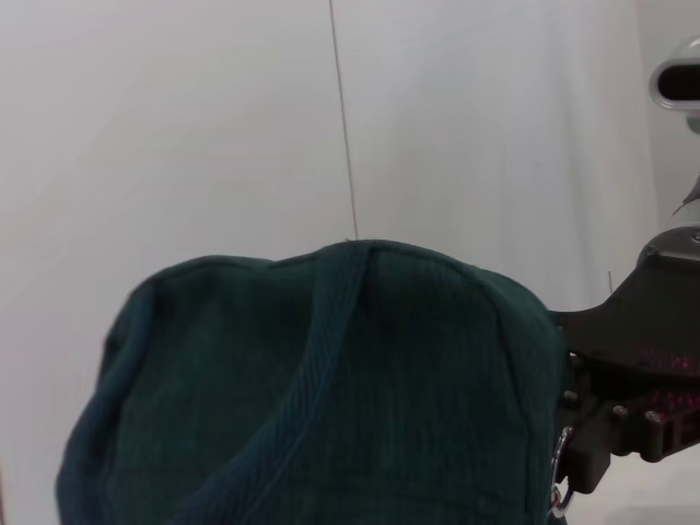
1. distance from camera to pixel (93,368)? I need it in inches.
18 in
2. As seen in the photo, which lies farther from the camera: pixel (373,196) or pixel (268,251)?
Pixel (373,196)
3. What distance separates pixel (685,34) from the camera? I need it in inches.
53 in
4. Nearer to camera: pixel (51,429), or pixel (304,168)?
Pixel (51,429)
5. How far does pixel (685,34) sit from pixel (304,168)? I need it in inches.
43 in
6. How far from the camera would you say pixel (450,251) is? I need it in inches.
32 in
7. how far pixel (373,196) from pixel (268,251)
I need it in inches.
6 in
